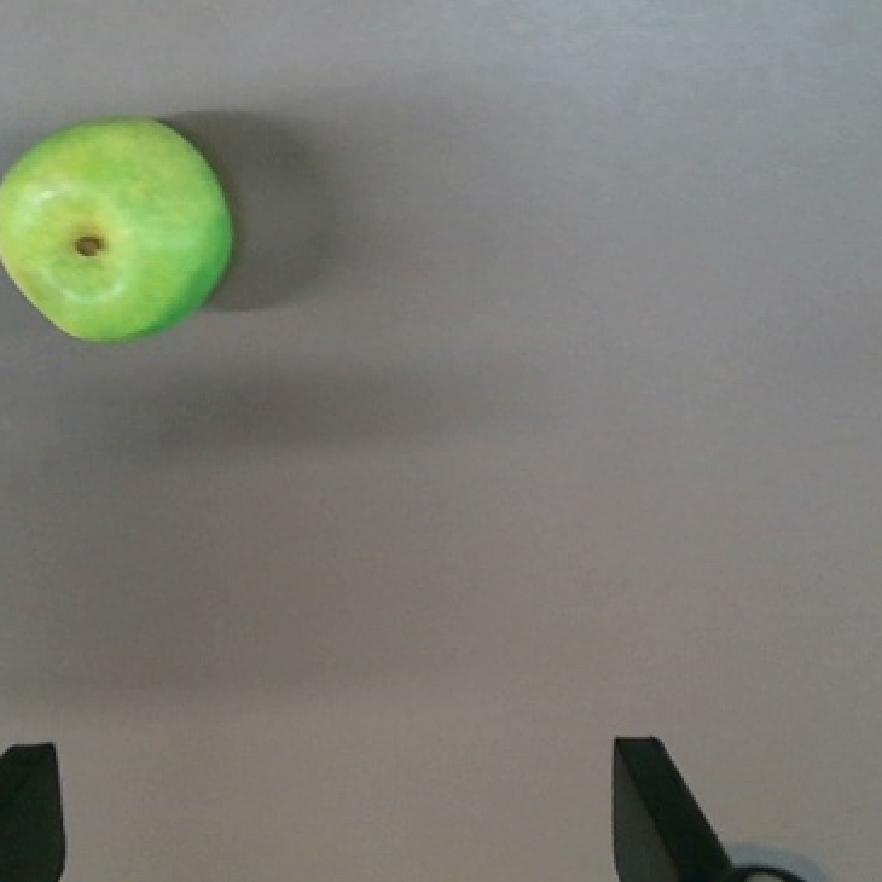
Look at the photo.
For the apple @ x=112, y=225, what's the left/right correction for the gripper?
A. right by 8.6 centimeters B. left by 8.6 centimeters
=> B
Is it an upward or downward move in the gripper's image to point at the apple @ x=112, y=225?
A. down B. up
=> B
How far ahead along the tool axis is the apple @ x=112, y=225 from the TCP?
A. 10.2 centimeters B. 17.1 centimeters C. 28.6 centimeters
=> B
